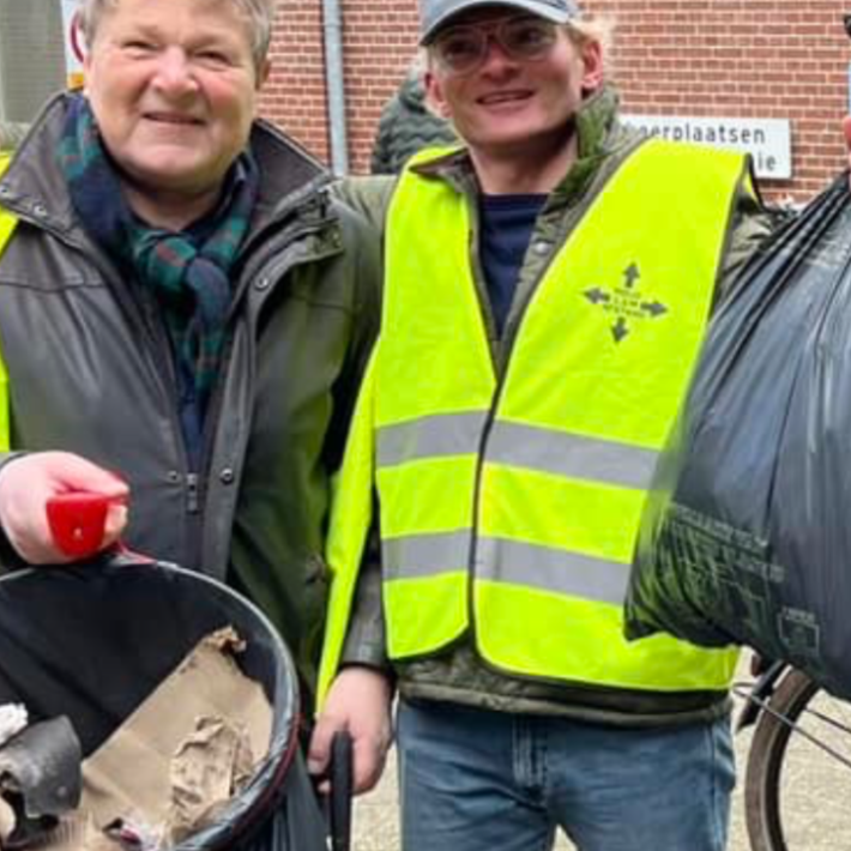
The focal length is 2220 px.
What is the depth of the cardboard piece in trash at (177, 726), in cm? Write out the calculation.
Endpoints: (242, 644), (80, 813)
Actual span: about 25.8 cm
Span in pixels = sqrt((242 - 80)^2 + (813 - 644)^2) = 234 px
Depth = focal length * actual span / span in pixels = 2220 * 25.8 / 234 = 244.8 cm
